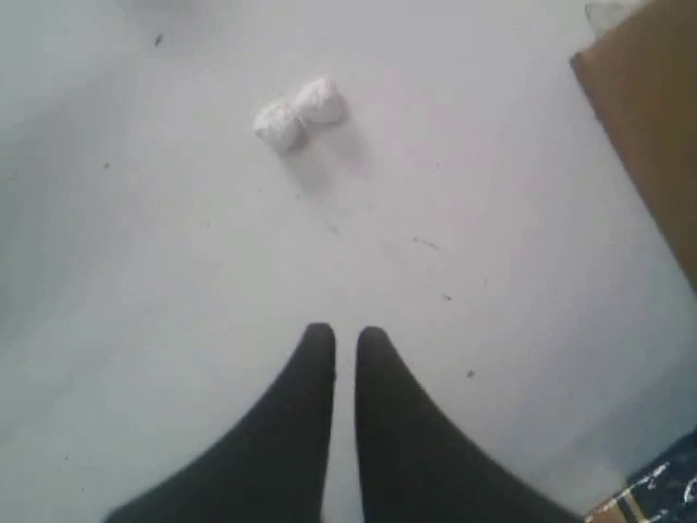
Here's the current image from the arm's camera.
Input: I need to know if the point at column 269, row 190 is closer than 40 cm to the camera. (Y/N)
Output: Y
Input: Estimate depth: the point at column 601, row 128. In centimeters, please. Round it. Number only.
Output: 22
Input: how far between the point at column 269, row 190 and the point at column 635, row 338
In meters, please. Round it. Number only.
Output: 0.17
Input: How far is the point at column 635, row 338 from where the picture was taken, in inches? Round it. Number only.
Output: 9
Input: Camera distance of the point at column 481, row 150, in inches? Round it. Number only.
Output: 9
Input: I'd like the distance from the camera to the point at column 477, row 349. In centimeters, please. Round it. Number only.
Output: 23
